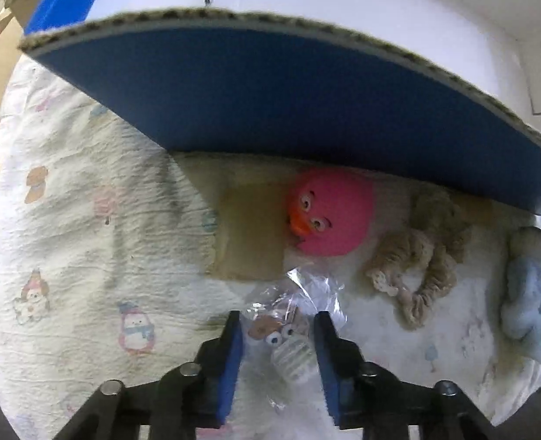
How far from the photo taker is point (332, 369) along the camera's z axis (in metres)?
0.078

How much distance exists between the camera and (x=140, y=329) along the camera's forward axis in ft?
0.377

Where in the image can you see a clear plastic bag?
(288, 335)

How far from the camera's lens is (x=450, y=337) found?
5.19 inches

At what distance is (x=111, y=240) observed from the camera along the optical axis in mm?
122

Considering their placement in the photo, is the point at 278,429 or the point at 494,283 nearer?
the point at 278,429

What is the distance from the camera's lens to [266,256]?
131 millimetres

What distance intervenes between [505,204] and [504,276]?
5.8 cm

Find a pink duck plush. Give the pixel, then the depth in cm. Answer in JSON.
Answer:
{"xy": [332, 217], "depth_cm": 11.2}

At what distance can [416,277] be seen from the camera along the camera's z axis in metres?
0.137

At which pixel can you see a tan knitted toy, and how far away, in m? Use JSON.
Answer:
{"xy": [421, 265], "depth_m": 0.136}

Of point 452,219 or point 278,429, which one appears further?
point 452,219

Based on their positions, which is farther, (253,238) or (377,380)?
(253,238)

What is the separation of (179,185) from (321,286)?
0.088m

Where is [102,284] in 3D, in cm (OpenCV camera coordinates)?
(-8.8, 3.1, 11.8)

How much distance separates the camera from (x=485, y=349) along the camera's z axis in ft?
0.434

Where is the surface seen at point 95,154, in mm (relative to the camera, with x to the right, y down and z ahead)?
(-100, -40, 129)

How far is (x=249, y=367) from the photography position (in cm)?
11.6

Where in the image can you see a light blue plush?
(539,300)

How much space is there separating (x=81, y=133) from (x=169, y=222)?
0.087 m
